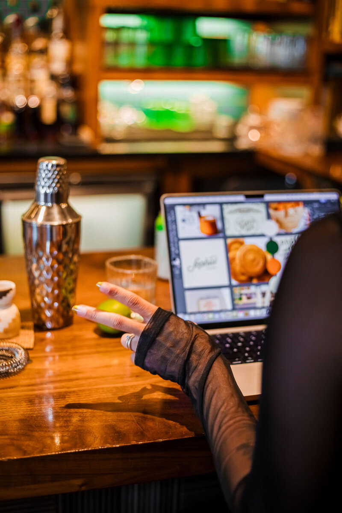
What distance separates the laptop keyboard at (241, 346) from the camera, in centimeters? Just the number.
123.4

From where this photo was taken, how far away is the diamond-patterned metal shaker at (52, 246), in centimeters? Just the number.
123.1

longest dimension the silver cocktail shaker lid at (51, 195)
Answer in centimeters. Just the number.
9.9

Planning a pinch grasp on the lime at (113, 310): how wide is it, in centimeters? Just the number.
4.9

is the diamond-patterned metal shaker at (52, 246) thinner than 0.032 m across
No

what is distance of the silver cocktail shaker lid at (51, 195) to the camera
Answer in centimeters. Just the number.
123.2

